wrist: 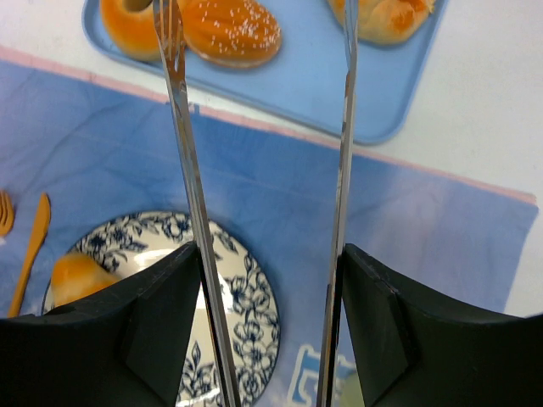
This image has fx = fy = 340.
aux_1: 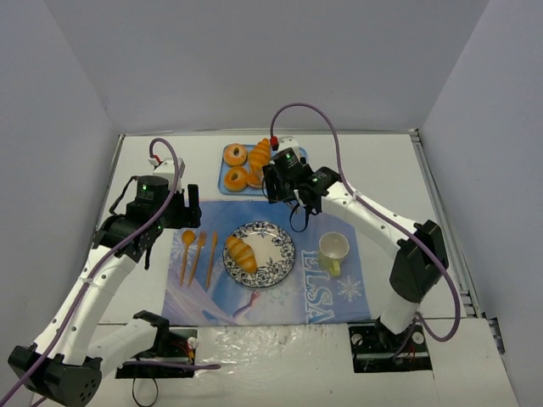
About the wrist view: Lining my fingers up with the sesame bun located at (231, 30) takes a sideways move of 0.03 m left.
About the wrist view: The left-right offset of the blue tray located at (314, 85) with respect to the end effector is 0.04 m right.
